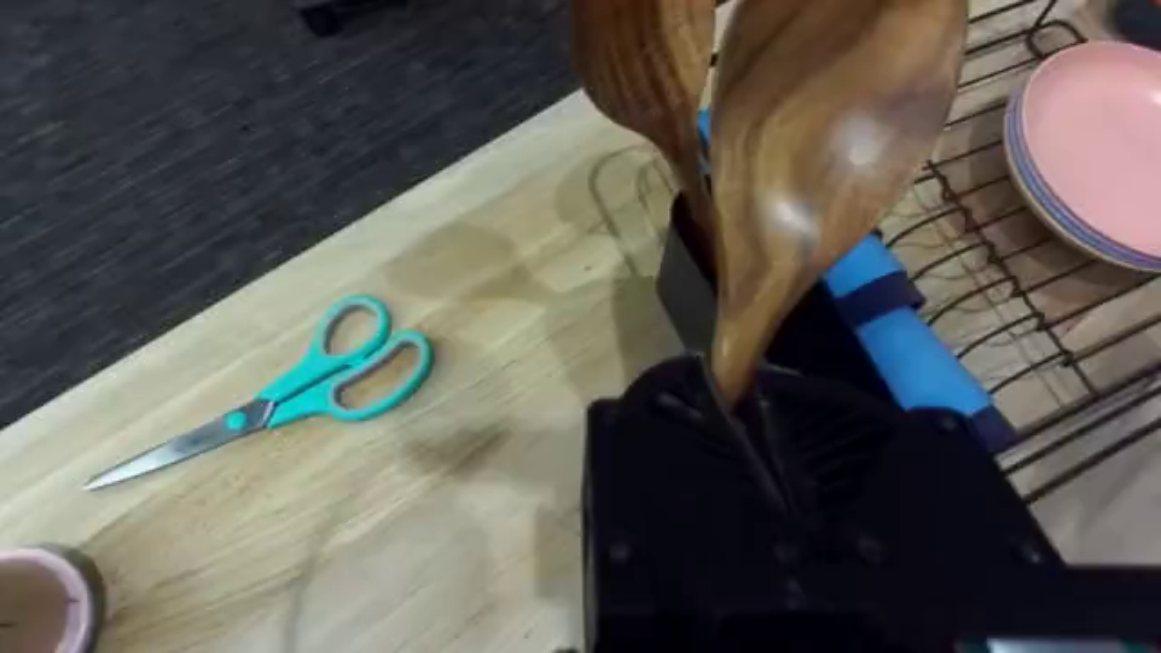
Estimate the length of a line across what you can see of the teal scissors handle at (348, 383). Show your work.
Actual size ≈ 6.2 cm
Edge pixels: (309, 351), (383, 413)
Size in pixels = √((383 - 309)² + (413 - 351)²) = 97 px
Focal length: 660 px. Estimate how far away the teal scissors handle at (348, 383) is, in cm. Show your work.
Distance = focal length · actual size / size in pixels = 660 · 6.2 / 97 = 42.2 cm
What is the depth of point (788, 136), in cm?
17.8
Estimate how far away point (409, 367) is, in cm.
42.2
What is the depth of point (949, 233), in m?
0.48
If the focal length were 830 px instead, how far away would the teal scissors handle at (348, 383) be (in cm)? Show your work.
Distance = focal length · actual size / size in pixels = 830 · 6.2 / 97 = 53.1 cm
